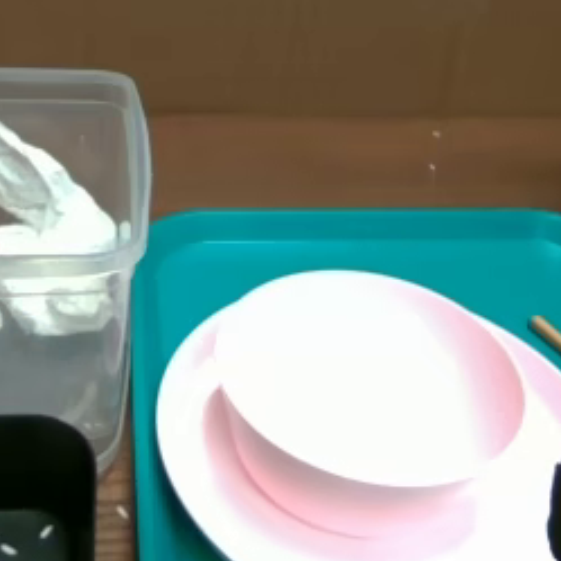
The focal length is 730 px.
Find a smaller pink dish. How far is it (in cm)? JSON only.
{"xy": [375, 393], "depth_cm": 30.4}
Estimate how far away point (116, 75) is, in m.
0.390
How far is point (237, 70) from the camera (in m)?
0.613
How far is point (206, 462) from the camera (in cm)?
28.1
